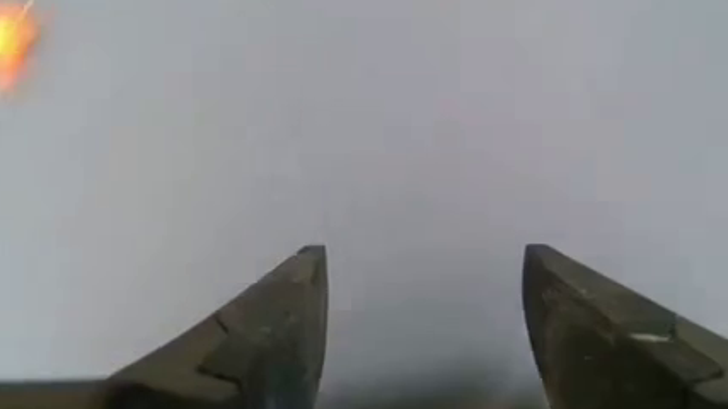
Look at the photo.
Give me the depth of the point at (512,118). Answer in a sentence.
It's roughly 20 cm from the lens.
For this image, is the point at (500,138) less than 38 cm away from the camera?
Yes.
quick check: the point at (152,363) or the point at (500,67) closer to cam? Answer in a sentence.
The closer one is the point at (152,363).
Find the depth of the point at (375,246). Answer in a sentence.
It's 21 cm away.
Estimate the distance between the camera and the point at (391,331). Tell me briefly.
Roughly 21 cm.
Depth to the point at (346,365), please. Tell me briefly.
21 cm, roughly.
